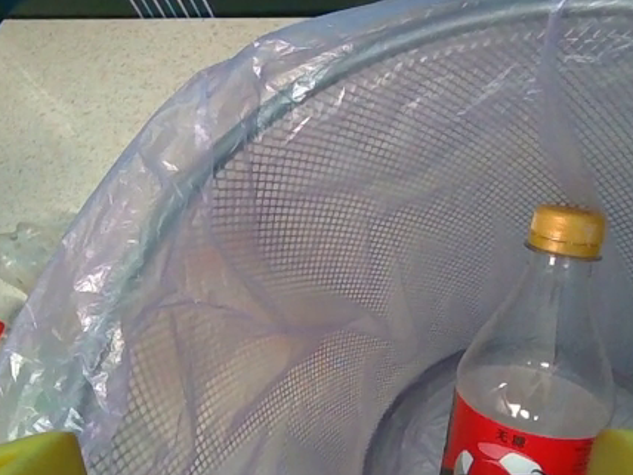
The camera is separated from the bin at (295, 92) by 19.7 cm.
From the viewpoint of this photo, the surface at (405, 151) is 22.8 cm away.
The camera's distance to the surface at (354, 432) is greater than its distance to the surface at (300, 391) by 7.6 cm.
From where the picture was taken, the surface at (116, 381) is about 16.7 cm away.
The surface at (420, 437) is at a depth of 38.6 cm.
Of the surface at (373, 329) and the surface at (3, 271), the lower depth value goes to the surface at (373, 329).
Measured point to point, the surface at (3, 271) and the bin at (295, 92) are 45.7 cm apart.
